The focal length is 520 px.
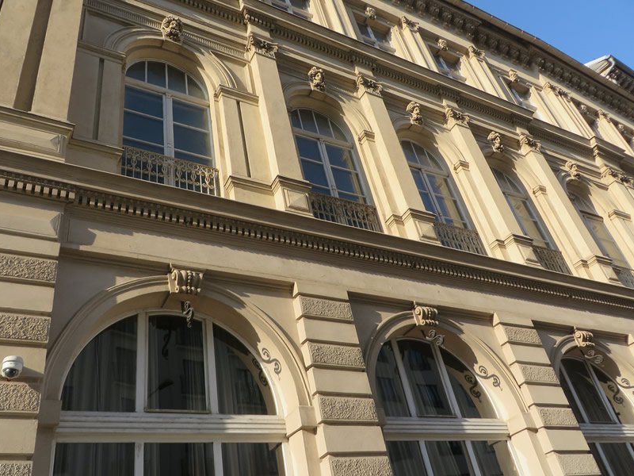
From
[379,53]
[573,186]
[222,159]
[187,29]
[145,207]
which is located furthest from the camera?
[573,186]

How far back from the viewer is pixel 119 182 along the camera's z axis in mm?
7072

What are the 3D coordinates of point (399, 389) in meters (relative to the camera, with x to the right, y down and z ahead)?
(1.30, 2.37, 8.15)

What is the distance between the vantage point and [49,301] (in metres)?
5.72

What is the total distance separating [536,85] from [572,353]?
44.1ft

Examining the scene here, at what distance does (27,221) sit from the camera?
20.1ft

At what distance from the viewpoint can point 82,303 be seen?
6.19 m

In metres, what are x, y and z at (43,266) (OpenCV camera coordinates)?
(-3.09, 0.33, 5.92)

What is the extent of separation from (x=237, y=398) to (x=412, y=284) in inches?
147

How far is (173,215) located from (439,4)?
15183mm

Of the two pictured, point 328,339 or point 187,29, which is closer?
point 328,339

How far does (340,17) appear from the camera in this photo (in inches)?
601

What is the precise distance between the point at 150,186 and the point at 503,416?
6769mm

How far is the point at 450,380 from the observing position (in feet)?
29.0

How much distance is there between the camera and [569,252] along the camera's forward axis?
43.1 feet

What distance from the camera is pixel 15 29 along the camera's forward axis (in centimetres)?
787

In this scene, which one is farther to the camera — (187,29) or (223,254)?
(187,29)

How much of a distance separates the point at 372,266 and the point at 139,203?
3.86 meters

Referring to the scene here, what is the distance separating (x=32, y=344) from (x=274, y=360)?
9.74ft

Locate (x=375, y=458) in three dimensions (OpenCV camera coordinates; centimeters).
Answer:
(72, 274, 646)

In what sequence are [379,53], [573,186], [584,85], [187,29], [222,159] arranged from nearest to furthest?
[222,159] < [187,29] < [379,53] < [573,186] < [584,85]

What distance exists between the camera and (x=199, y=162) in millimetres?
9141

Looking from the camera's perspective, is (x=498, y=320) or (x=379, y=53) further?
(x=379, y=53)
